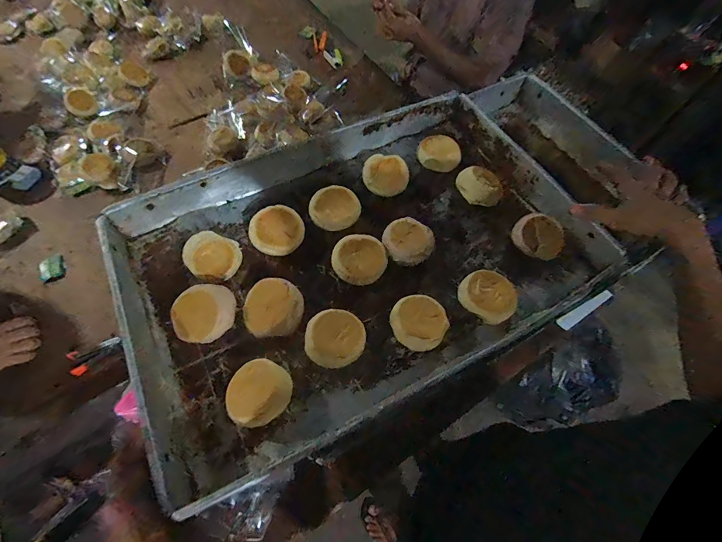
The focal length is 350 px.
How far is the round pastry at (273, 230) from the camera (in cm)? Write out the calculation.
Edge pixels: (248, 230), (305, 230)
Actual size ≈ 8.5 cm
Apparent size = 305 - 248 = 57 px
Distance from the camera = focal length · actual size / apparent size = 350 · 8.5 / 57 = 52.2 cm
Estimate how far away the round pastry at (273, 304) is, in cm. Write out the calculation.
Edge pixels: (242, 308), (304, 308)
Actual size ≈ 8.2 cm
Apparent size = 304 - 242 = 62 px
Distance from the camera = focal length · actual size / apparent size = 350 · 8.2 / 62 = 46.3 cm
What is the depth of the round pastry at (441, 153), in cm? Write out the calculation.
Edge pixels: (416, 153), (461, 153)
Actual size ≈ 8.0 cm
Apparent size = 461 - 416 = 45 px
Distance from the camera = focal length · actual size / apparent size = 350 · 8.0 / 45 = 62.2 cm
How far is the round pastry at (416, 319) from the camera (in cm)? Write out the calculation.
Edge pixels: (389, 323), (449, 323)
Actual size ≈ 8.0 cm
Apparent size = 449 - 389 = 60 px
Distance from the camera = focal length · actual size / apparent size = 350 · 8.0 / 60 = 46.7 cm
